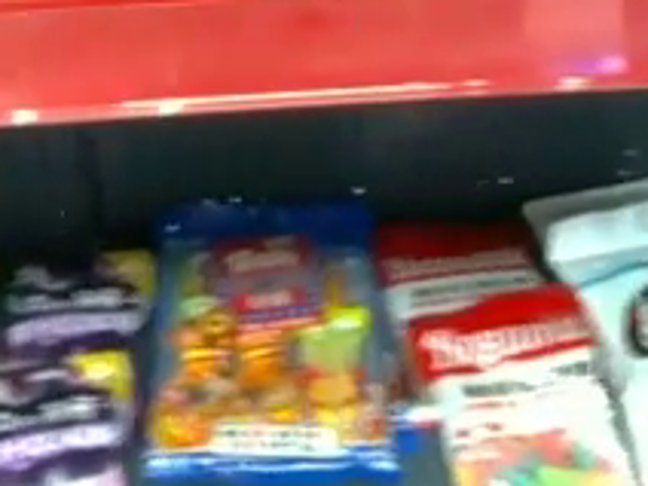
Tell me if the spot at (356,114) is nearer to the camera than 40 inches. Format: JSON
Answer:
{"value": true}
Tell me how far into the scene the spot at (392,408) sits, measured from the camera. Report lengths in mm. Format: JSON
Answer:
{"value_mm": 680}
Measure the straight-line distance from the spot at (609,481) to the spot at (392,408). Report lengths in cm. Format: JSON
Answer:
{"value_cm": 14.6}
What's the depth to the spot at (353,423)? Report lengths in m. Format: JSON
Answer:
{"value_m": 0.657}
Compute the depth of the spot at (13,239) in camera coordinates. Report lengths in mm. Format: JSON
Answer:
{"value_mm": 782}
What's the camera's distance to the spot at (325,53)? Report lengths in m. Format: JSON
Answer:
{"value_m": 0.326}
